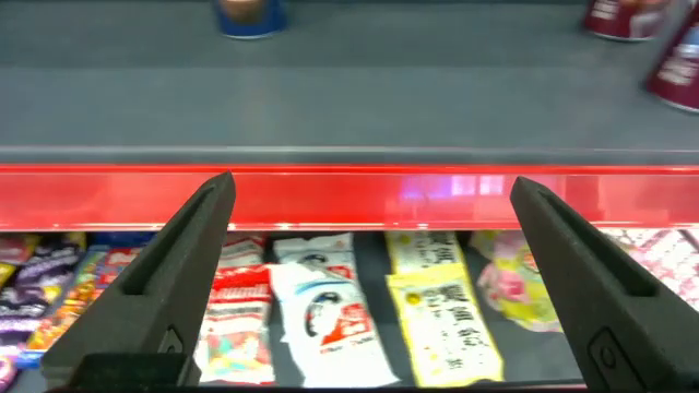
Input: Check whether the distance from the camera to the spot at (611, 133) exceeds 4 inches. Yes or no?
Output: yes
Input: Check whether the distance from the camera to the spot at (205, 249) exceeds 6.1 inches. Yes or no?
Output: no
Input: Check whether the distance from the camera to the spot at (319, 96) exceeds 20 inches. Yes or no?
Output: no
